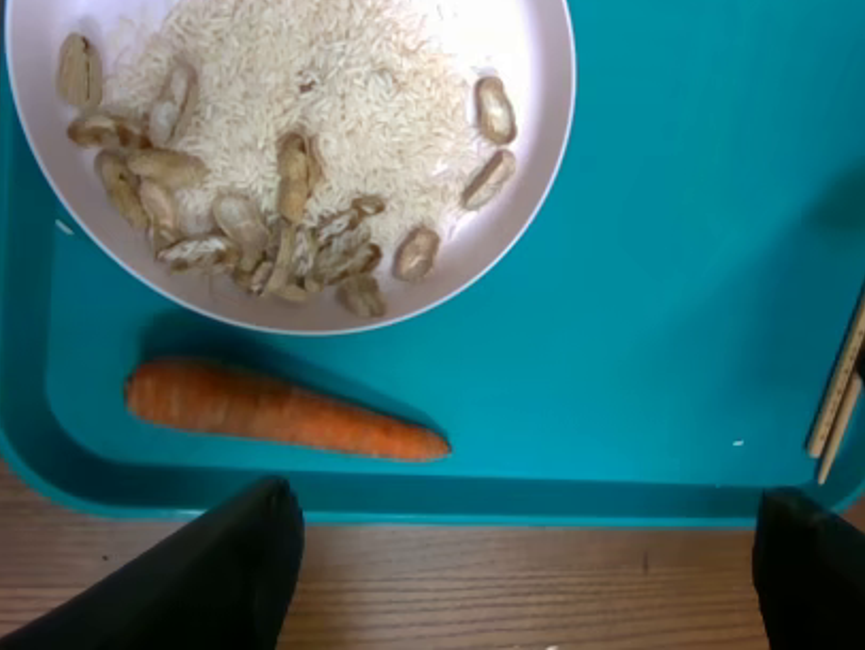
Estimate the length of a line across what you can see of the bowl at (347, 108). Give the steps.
Physical size ≈ 18.4 cm
Edges: (18, 108), (572, 108)
Size in the image = 572 − 18 = 554 px
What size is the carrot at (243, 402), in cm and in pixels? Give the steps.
Physical size ≈ 11.8 cm
Edges: (126, 386), (432, 430)
Size in the image = √((432 − 126)² + (430 − 386)²) = 309 px
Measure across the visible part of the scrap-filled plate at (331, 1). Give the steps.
Physical size ≈ 18.4 cm
Edges: (18, 108), (572, 108)
Size in the image = 572 − 18 = 554 px
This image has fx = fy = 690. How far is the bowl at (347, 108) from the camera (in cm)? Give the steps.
Depth = focal length × physical size ÷ size in the image = 690 × 18.4 ÷ 554 = 22.9 cm
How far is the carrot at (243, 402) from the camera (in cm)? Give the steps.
Depth = focal length × physical size ÷ size in the image = 690 × 11.8 ÷ 309 = 26.3 cm
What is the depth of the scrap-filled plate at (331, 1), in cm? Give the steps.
Depth = focal length × physical size ÷ size in the image = 690 × 18.4 ÷ 554 = 22.9 cm
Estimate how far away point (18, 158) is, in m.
0.223
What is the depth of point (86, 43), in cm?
22.4
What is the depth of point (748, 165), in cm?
31.9
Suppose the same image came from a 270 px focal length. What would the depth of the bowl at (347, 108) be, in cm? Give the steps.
Depth = focal length × physical size ÷ size in the image = 270 × 18.4 ÷ 554 = 9.0 cm
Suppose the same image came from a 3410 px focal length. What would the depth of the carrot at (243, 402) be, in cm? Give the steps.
Depth = focal length × physical size ÷ size in the image = 3410 × 11.8 ÷ 309 = 130.2 cm
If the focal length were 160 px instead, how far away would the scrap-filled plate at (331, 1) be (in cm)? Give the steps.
Depth = focal length × physical size ÷ size in the image = 160 × 18.4 ÷ 554 = 5.3 cm
